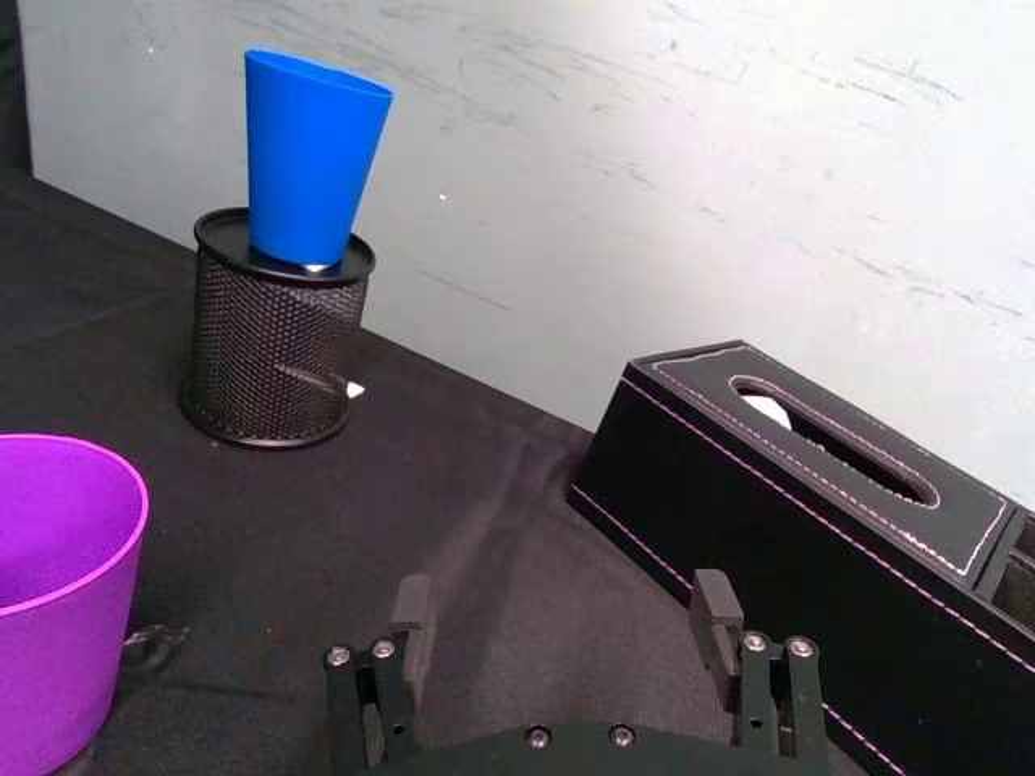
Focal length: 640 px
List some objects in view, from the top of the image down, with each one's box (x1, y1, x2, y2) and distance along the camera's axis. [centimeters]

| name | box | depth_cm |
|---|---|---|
| blue plastic cup | [244, 50, 393, 265] | 26.0 |
| black mesh pen holder | [181, 209, 375, 448] | 29.4 |
| black leather tissue box | [569, 341, 1035, 776] | 24.4 |
| purple plastic cup | [0, 435, 149, 776] | 19.0 |

